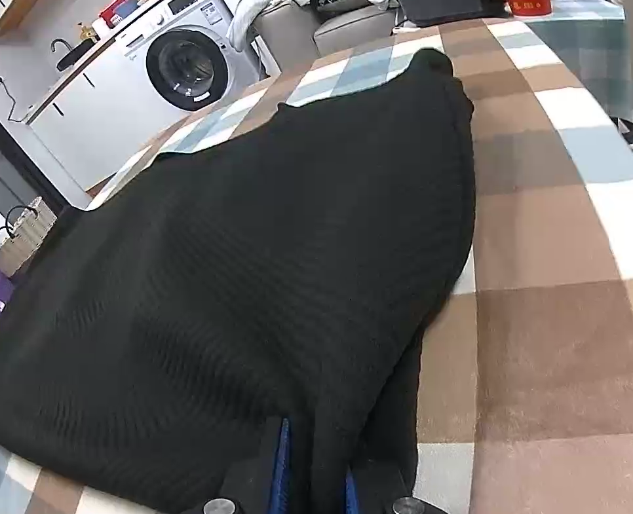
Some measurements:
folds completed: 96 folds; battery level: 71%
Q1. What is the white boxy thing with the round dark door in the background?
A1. A washing machine

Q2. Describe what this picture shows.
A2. A gripper with blue-lined jaws is holding the edge of a black piece of fabric spread over a table with a checked cloth, with a home interior behind it.

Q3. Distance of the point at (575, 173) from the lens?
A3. 19.4 cm

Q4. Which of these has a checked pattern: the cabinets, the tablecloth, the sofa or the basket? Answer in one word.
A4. Tablecloth

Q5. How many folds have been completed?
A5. 96 folds have been completed.

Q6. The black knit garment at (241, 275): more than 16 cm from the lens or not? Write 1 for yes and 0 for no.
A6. 1

